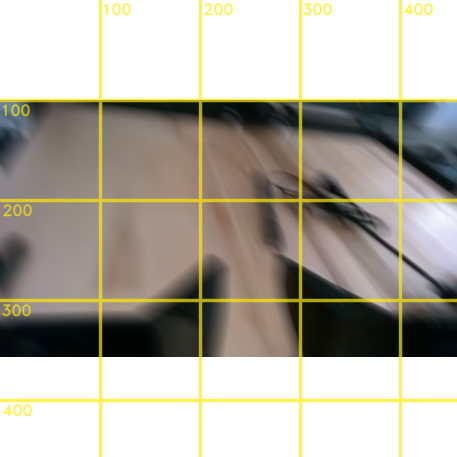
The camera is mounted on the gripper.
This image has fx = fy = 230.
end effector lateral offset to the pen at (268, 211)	right by 3.2 centimetres
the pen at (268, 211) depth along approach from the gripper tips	17.5 centimetres
